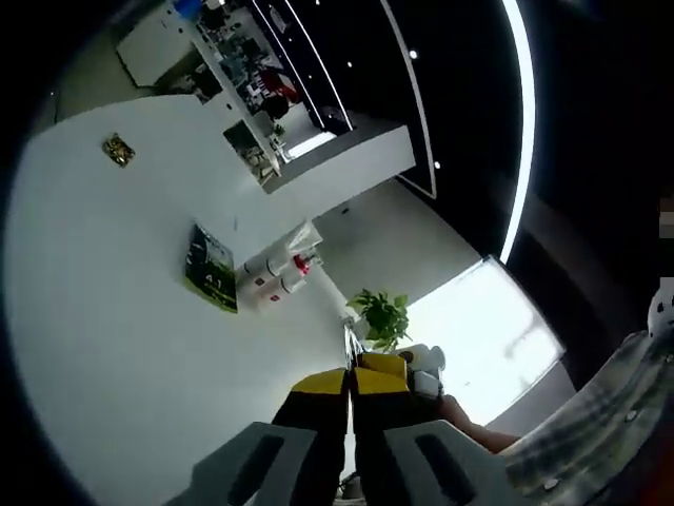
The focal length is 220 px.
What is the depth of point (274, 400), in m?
0.298
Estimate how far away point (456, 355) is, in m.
2.143
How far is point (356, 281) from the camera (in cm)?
302.0
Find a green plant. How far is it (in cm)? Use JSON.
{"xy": [387, 318], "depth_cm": 114.4}
